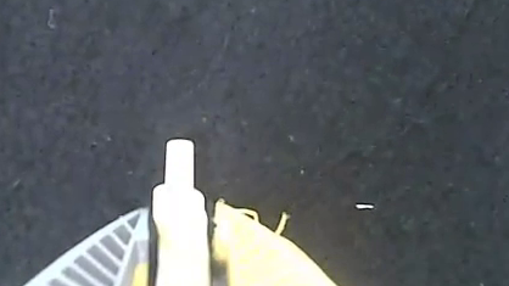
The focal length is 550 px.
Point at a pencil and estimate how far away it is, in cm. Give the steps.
Position in the image: (179, 214)
Opposite edges: (156, 267), (210, 267)
Apparent size = 210 - 156 = 54 px
True size ≈ 1.1 cm
Distance = focal length * true size / apparent size = 550 * 1.1 / 54 = 11.2 cm
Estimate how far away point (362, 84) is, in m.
0.13
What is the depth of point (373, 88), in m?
0.13
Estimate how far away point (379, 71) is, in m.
0.13
